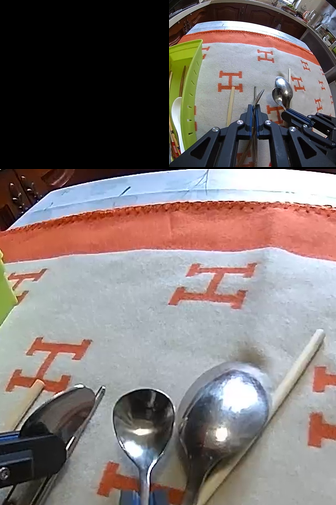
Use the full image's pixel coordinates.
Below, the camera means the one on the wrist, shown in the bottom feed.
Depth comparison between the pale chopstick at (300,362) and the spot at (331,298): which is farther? spot at (331,298)
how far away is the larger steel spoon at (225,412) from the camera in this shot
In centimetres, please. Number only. 14.1
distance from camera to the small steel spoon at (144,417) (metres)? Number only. 0.139
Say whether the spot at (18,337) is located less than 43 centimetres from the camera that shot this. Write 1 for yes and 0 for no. 1
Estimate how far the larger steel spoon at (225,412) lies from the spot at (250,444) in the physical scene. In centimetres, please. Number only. 1.8
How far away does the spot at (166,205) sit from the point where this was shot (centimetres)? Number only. 31.3
